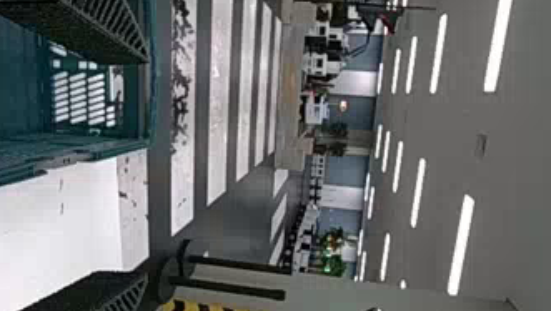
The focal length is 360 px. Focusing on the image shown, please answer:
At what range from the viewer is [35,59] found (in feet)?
1.57

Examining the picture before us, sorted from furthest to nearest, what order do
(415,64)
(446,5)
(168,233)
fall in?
1. (415,64)
2. (446,5)
3. (168,233)

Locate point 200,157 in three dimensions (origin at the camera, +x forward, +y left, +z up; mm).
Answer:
(3096, 636, -16)

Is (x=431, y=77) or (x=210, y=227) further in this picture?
(x=431, y=77)

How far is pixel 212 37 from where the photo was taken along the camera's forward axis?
310.8 cm

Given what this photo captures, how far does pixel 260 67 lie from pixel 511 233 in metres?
3.52

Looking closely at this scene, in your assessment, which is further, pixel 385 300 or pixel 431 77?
pixel 431 77

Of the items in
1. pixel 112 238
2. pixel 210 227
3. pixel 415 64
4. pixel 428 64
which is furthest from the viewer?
pixel 415 64

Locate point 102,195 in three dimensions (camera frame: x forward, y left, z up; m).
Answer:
(0.634, 0.303, -0.070)

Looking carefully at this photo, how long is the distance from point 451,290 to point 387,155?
642.9 centimetres

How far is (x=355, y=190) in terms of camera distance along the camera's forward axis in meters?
14.49

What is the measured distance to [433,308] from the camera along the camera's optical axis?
2.76m

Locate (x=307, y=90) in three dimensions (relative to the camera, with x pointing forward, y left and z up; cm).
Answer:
(925.8, -80.9, 165.0)

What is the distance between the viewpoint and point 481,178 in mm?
3745

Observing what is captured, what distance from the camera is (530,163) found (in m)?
2.85

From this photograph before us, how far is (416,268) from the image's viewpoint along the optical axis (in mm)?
5870

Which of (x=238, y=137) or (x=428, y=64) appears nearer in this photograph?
(x=238, y=137)

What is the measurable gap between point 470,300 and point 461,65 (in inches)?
126.93

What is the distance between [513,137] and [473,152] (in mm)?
927

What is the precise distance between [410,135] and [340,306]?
5.63 m

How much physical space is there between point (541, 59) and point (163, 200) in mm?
3142

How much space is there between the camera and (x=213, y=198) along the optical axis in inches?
139.83

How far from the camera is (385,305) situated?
2786 millimetres
